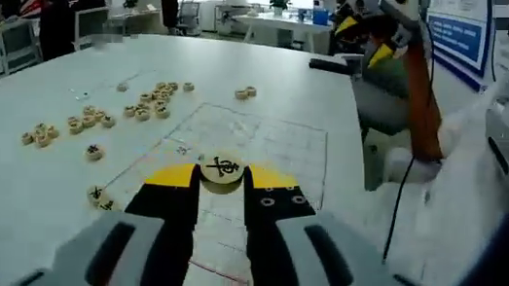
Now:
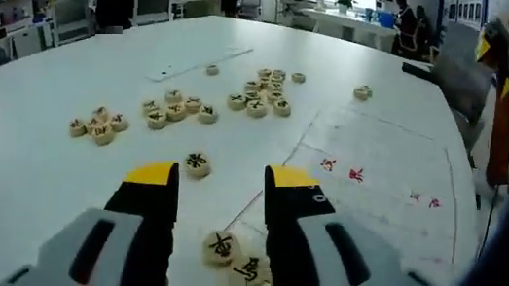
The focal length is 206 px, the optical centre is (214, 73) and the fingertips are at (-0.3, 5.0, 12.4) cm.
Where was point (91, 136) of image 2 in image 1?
[36, 143]
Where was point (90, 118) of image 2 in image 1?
[35, 130]
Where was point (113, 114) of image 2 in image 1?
[48, 126]
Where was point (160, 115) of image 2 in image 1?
[77, 124]
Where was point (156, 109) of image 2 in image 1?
[75, 120]
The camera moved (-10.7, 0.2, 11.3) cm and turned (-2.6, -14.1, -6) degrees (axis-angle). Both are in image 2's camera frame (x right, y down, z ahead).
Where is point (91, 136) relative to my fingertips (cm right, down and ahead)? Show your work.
Match in image 1: (36, 143)
Lens distortion: too large to triangulate
Depth ~ 22.1 cm
Right of the camera ~ -15.7 cm
Down from the camera ~ 8.1 cm
Offset = (right, down, depth) - fingertips = (-15.7, 8.1, 22.1) - (-0.3, 5.0, 12.4) = (-15.4, 3.1, 9.7) cm
Would closing now pinch that exact spot? no
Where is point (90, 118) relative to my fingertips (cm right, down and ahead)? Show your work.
Match in image 1: (35, 130)
Lens distortion: too large to triangulate
Depth ~ 24.5 cm
Right of the camera ~ -17.2 cm
Down from the camera ~ 6.2 cm
Offset = (right, down, depth) - fingertips = (-17.2, 6.2, 24.5) - (-0.3, 5.0, 12.4) = (-16.9, 1.2, 12.1) cm
Would closing now pinch that exact spot? no
